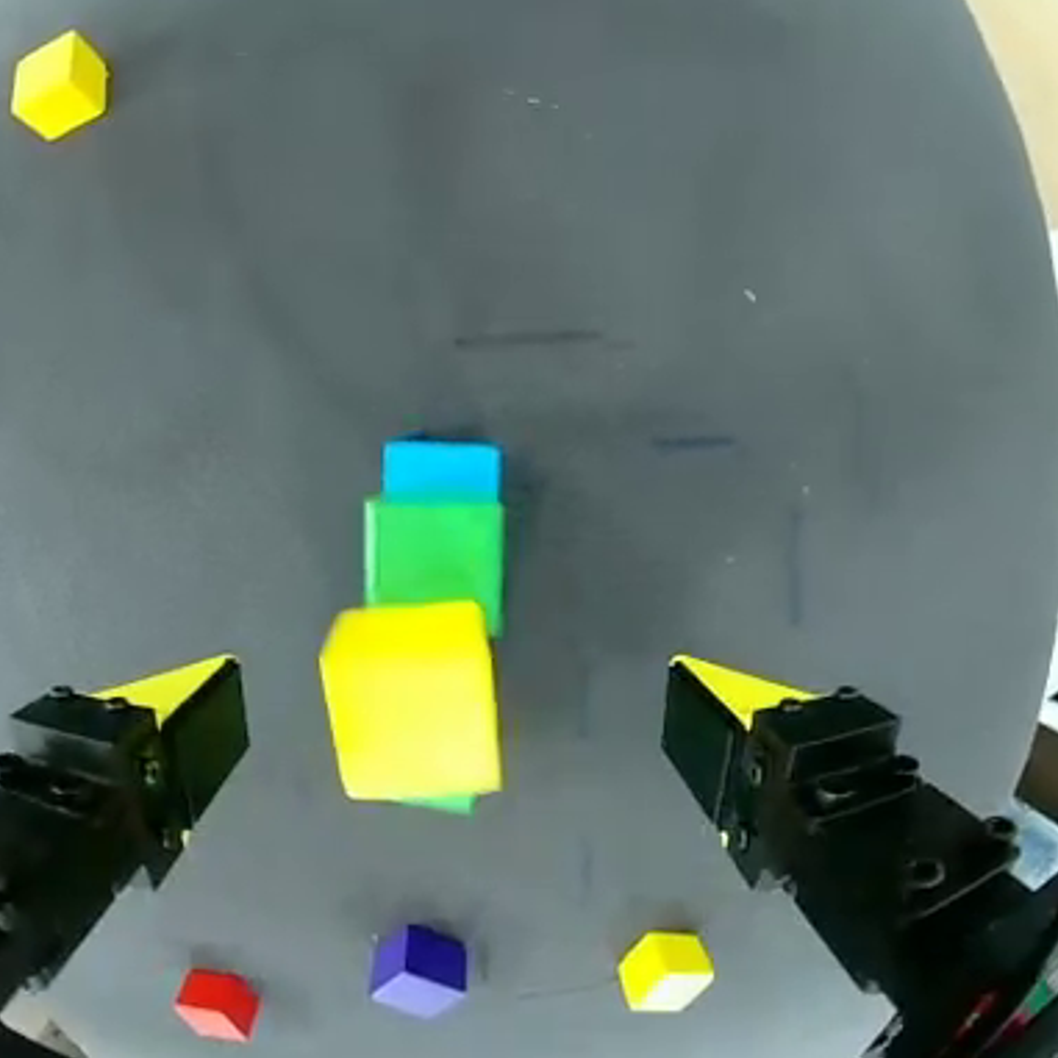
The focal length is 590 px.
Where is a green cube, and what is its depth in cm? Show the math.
Pixel: (431, 551)
Edges: (368, 564), (502, 568)
Span in the image = sqrt((502 - 368)^2 + (568 - 564)^2) = 134 px
Physical span: about 2.9 cm
Distance from the camera = focal length * physical span / span in the image = 590 * 2.9 / 134 = 12.8 cm
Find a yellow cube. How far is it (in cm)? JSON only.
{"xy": [406, 667], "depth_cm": 9.7}
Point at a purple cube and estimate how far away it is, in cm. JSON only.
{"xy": [417, 964], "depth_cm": 17.0}
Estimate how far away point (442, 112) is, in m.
0.18
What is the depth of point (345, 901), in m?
0.19
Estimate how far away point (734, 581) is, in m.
0.19
